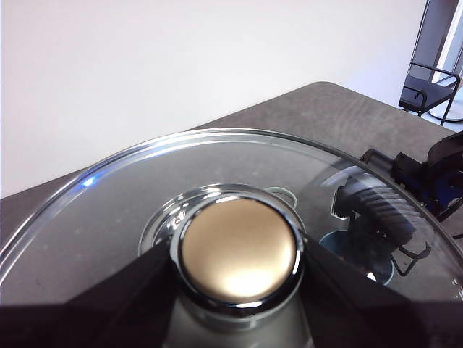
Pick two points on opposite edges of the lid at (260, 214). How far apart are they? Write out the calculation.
True size ≈ 20.5 cm
Endpoints: (30, 217), (428, 213)
Apparent size = √((428 - 30)² + (217 - 213)²) = 398 px
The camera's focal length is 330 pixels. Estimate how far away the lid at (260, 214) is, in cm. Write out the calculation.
Depth = focal length × true size / apparent size = 330 × 20.5 / 398 = 17.0 cm
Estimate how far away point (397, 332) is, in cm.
6.1
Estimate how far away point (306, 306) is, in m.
0.11
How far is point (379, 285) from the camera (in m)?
0.09
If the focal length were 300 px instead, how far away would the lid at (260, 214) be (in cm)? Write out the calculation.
Depth = focal length × true size / apparent size = 300 × 20.5 / 398 = 15.5 cm
